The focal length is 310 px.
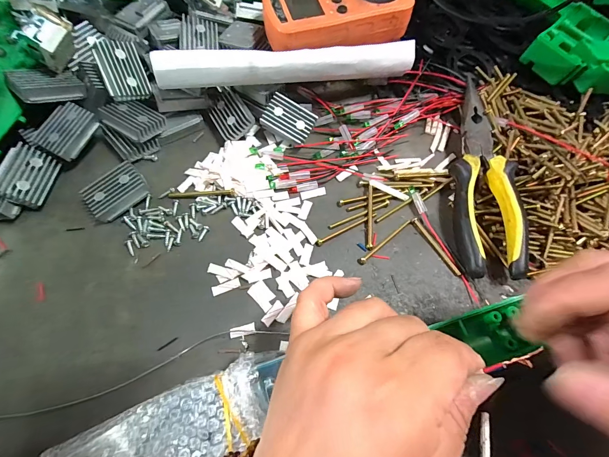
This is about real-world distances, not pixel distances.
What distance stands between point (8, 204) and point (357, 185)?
287 millimetres

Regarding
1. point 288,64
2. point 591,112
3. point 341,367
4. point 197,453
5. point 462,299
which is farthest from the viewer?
point 591,112

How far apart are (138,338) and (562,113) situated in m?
0.41

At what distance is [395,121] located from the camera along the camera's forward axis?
0.952 feet

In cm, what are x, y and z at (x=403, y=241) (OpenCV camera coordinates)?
(8.2, 1.1, 25.6)

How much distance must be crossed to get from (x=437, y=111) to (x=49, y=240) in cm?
36.4

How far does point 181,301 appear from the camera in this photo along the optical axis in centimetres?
22.8

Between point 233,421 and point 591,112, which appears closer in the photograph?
point 233,421

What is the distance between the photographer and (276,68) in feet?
0.85

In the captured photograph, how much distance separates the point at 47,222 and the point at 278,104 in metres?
0.22

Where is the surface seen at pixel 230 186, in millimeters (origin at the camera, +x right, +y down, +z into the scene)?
(-63, -36, 263)

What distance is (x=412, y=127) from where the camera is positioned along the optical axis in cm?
30.4

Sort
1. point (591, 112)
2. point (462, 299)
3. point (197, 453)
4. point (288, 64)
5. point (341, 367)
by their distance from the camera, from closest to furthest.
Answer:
point (341, 367) < point (197, 453) < point (462, 299) < point (288, 64) < point (591, 112)

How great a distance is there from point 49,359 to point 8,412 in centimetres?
3.3

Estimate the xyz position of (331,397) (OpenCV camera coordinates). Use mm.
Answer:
(10, 64, 116)

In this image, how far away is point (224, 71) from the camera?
24.8 centimetres

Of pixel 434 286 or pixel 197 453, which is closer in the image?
pixel 197 453

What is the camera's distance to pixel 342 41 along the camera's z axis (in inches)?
10.64

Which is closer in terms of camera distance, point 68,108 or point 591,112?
point 68,108

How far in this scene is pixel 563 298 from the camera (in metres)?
0.13

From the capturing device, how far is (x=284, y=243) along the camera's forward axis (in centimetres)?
24.9

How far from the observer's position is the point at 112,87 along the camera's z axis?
26.2cm

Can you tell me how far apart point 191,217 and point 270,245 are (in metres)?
0.07
